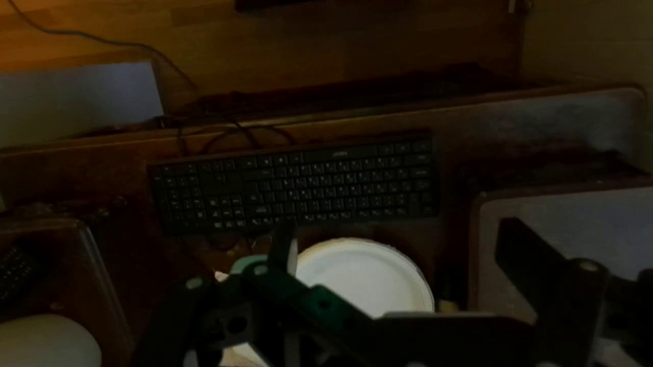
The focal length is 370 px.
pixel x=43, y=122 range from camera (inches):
38.0
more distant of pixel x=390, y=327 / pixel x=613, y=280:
pixel x=613, y=280
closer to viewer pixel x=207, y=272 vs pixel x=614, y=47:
pixel x=207, y=272
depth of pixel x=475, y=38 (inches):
51.5
